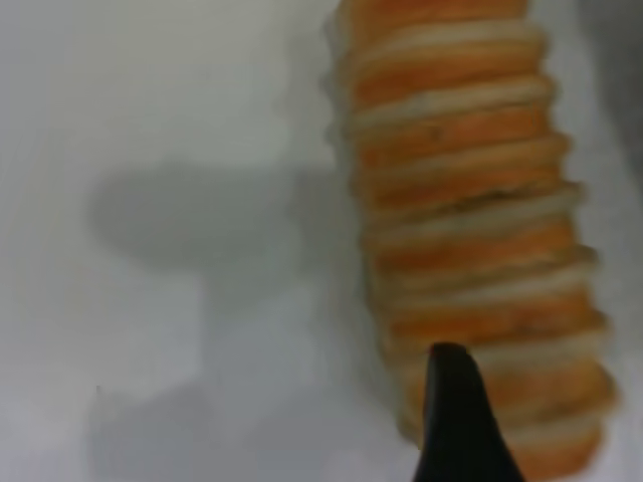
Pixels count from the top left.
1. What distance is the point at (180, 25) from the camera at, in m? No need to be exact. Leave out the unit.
0.20
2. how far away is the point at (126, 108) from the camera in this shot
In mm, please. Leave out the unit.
192
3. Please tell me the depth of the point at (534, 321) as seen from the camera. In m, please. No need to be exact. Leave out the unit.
0.16
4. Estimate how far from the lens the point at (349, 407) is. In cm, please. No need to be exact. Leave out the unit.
20
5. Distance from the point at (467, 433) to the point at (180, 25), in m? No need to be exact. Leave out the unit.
0.16
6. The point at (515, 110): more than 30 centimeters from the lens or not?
No.
